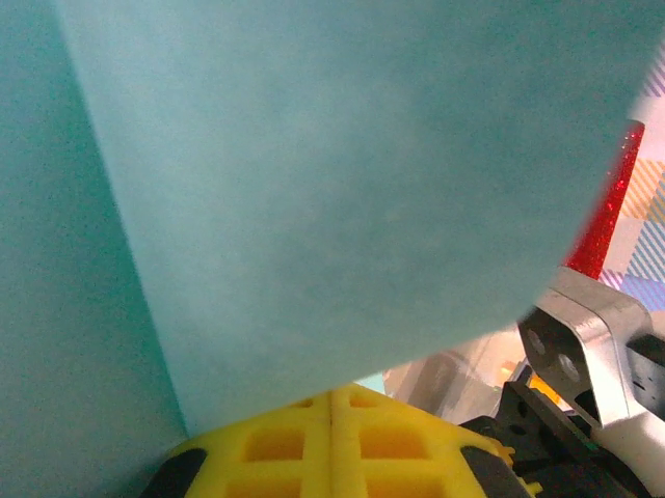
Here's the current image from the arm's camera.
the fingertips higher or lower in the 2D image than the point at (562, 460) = higher
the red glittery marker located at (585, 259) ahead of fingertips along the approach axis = 11.2 inches
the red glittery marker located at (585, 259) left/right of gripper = right
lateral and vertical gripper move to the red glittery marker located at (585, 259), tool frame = right by 10.0 inches, down by 4.3 inches
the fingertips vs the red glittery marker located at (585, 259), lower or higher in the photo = lower
